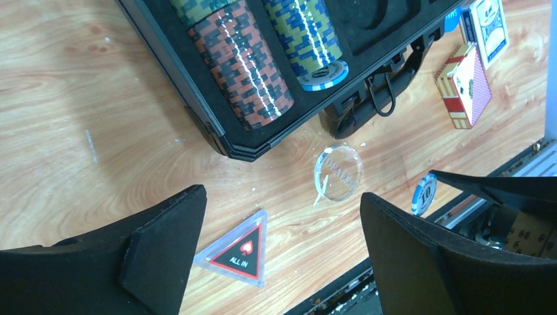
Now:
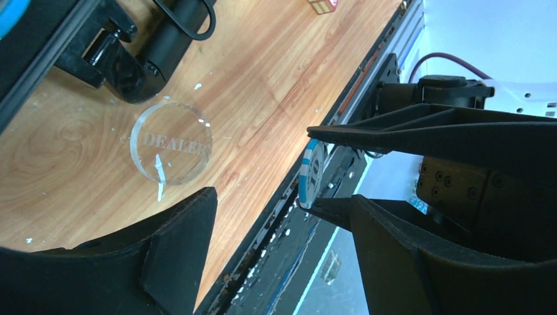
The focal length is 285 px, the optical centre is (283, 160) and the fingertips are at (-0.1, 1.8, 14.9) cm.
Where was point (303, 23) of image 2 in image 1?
[442, 130]
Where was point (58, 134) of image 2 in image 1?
[291, 139]
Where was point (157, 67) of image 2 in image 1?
[355, 122]
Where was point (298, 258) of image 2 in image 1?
out of view
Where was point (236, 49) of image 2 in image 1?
[392, 131]
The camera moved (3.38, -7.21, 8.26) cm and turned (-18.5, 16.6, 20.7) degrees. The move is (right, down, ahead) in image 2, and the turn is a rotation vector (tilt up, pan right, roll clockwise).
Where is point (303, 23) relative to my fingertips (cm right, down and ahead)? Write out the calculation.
Match in image 1: (442, 130)
Lens distortion: small
With the camera's turn undone = (442, 130) rotated by (18.5, -16.6, -20.7) degrees = (322, -2)
Shift in y = -2 - 23 = -25 px
Pixels from centre = -2 - 160 = -162 px
Depth = (focal length * move down - pixels from centre * move ahead) / shift = (285 * (-7.21) - (-162) * 8.26) / (-25) = (-2054.85 - (-1338.12)) / (-25) = -716.73 / (-25) = 28.7 cm
Right of the camera = (x - centre x) * depth / focal length = (303 - 283) * 28.7 / 285 = 2.0 cm
Down from the camera = (y - centre y) * depth / focal length = (23 - 160) * 28.7 / 285 = -13.8 cm
Offset = (right, down, depth) - fingertips = (2.0, -13.8, 28.7) - (-0.1, 1.8, 14.9) = (2.1, -15.6, 13.8) cm
If I closed now, would that point be between the fingertips? no
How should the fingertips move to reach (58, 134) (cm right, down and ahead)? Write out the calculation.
Match in image 1: (291, 139)
Lens distortion: small
With the camera's turn undone = (291, 139) rotated by (18.5, -16.6, -20.7) degrees = (178, 54)
Shift in x = 178 - 58 = 120 px
Pixels from centre = 178 - 283 = -105 px
Depth = (focal length * move right - pixels from centre * move ahead) / shift = (285 * 3.38 - (-105) * 8.26) / 120 = (963.3 - (-867.3)) / 120 = 1830.6 / 120 = 15.3 cm
Right of the camera: about -12.3 cm
Down from the camera: about -1.4 cm
Offset = (right, down, depth) - fingertips = (-12.3, -1.4, 15.3) - (-0.1, 1.8, 14.9) = (-12.2, -3.2, 0.4) cm
If I closed now, would that point be between the fingertips? no
